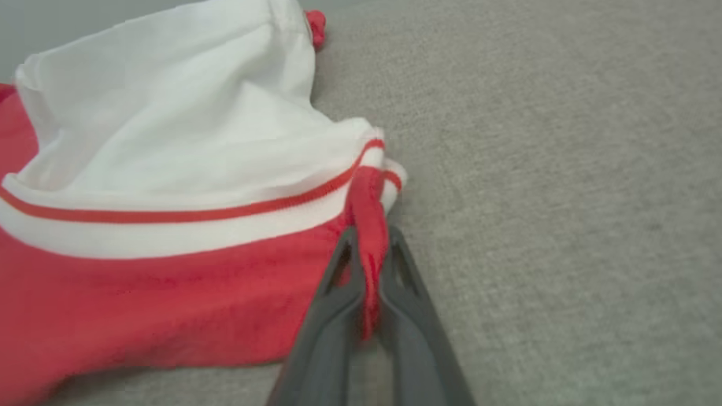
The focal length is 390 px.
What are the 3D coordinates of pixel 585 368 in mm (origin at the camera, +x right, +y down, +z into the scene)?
(47, 35, 77)

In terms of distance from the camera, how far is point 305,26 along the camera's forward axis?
0.556 feet

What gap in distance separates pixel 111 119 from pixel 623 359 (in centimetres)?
16.9

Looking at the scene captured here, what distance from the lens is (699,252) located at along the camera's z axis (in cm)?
8.6

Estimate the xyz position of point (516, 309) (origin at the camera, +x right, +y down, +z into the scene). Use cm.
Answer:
(3.6, 2.5, 8.8)

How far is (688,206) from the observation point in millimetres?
95

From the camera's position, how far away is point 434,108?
14.7cm

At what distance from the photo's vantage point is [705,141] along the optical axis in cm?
10.7

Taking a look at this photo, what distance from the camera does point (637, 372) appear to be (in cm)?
7.4

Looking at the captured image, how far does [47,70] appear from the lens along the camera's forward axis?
134 mm

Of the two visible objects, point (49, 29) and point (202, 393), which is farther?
point (49, 29)

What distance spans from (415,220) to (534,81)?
78mm

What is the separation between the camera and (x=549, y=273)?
9.2 centimetres

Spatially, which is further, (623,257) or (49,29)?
(49,29)

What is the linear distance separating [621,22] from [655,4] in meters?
0.02

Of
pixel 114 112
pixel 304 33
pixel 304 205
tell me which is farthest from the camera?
pixel 304 33

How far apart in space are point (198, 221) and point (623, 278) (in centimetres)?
11.2

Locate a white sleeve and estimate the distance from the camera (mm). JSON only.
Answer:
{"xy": [173, 111], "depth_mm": 132}
